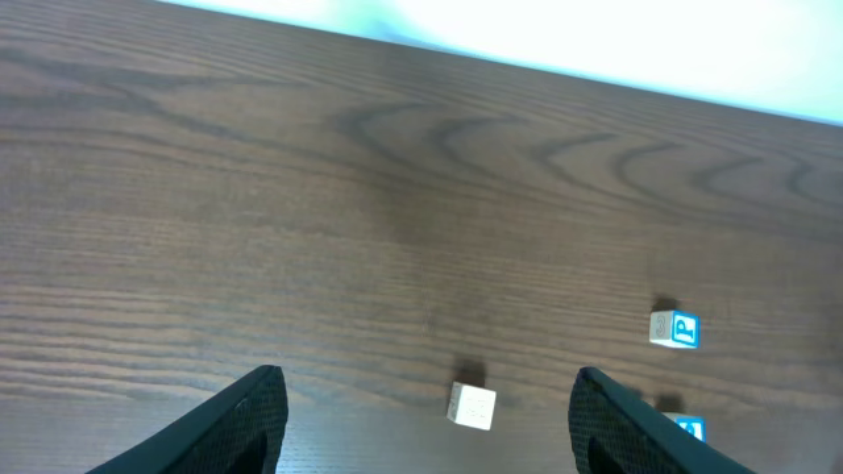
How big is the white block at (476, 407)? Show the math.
Physical span ≈ 3.5 cm
Opposite edges: (450, 401), (492, 411)
Span in pixels = √((492 − 450)² + (411 − 401)²) = 43 px
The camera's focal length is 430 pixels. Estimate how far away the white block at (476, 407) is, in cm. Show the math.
Depth = focal length × physical span ÷ span in pixels = 430 × 3.5 ÷ 43 = 35.0 cm
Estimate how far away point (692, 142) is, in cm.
49.5
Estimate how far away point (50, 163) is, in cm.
34.9
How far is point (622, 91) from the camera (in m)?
0.492
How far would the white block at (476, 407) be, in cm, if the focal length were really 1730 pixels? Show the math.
Depth = focal length × physical span ÷ span in pixels = 1730 × 3.5 ÷ 43 = 140.8 cm
